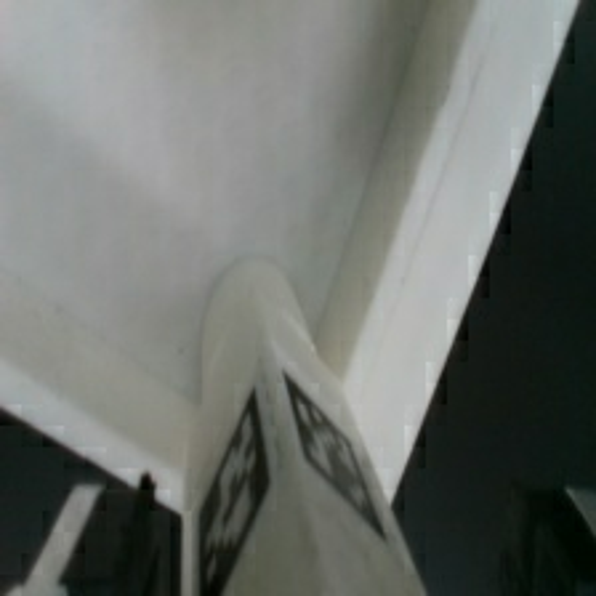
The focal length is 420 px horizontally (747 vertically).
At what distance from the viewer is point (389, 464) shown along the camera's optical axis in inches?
5.03

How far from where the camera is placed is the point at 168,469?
0.111m

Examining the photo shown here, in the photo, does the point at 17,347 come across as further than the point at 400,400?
No

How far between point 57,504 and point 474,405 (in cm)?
15.0

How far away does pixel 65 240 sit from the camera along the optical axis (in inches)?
4.71

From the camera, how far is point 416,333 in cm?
12.2

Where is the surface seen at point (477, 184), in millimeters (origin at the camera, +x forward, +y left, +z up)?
(117, -49, 17)

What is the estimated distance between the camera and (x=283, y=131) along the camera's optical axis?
0.421ft

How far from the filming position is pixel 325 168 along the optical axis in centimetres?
13.4

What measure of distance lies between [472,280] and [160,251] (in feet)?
0.302

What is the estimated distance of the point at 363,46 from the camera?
0.423 feet

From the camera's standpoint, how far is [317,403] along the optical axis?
0.301 feet

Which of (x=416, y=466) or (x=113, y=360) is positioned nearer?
(x=113, y=360)

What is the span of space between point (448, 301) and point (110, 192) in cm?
9.9

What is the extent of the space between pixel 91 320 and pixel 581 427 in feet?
0.638

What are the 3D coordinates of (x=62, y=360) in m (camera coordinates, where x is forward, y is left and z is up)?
(0.109, 0.062, -0.010)

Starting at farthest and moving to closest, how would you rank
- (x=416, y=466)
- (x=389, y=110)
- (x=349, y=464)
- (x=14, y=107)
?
(x=416, y=466) > (x=389, y=110) > (x=14, y=107) > (x=349, y=464)

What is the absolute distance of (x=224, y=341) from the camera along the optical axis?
11.4 cm

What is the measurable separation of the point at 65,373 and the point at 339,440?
0.233 feet

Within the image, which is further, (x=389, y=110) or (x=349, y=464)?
(x=389, y=110)

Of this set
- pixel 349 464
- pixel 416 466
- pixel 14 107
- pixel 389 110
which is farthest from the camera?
pixel 416 466

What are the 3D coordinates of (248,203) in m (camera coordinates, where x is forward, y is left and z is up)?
(0.130, 0.017, 0.016)
